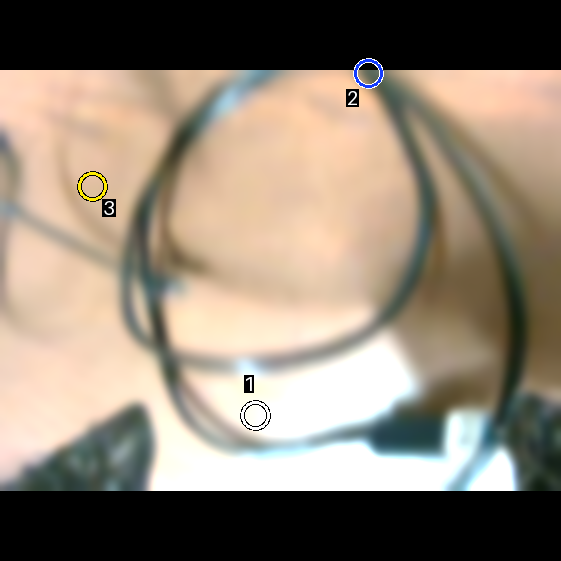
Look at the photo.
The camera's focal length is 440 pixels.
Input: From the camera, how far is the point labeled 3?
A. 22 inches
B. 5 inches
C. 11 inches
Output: C.
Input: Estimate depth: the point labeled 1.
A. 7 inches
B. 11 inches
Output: A.
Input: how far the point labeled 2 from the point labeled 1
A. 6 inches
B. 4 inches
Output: A.
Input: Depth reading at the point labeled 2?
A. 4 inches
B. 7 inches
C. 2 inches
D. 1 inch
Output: B.
